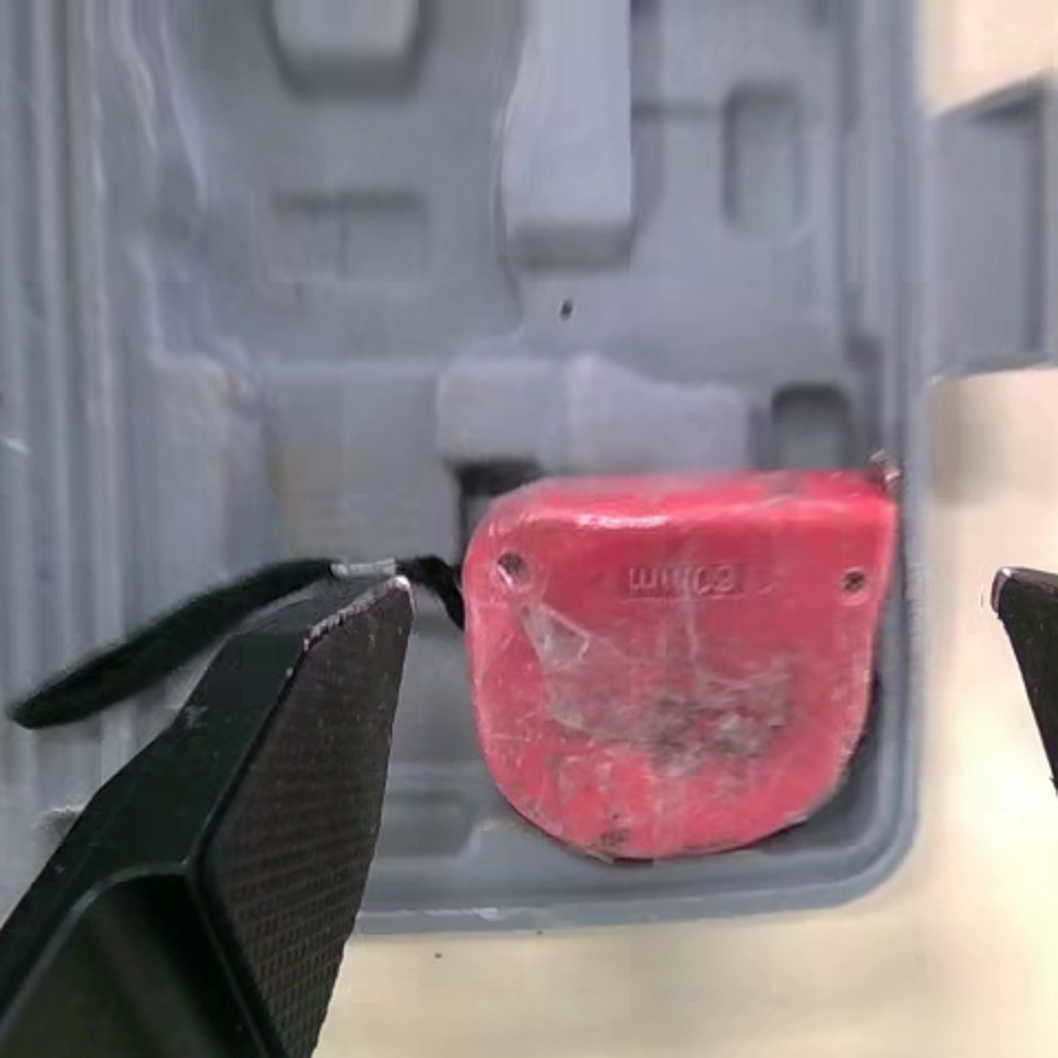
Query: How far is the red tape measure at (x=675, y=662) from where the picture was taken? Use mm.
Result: The camera is separated from the red tape measure at (x=675, y=662) by 115mm.
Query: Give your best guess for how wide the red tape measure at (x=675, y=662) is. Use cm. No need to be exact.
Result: The physical width of the red tape measure at (x=675, y=662) comes out to 5cm.
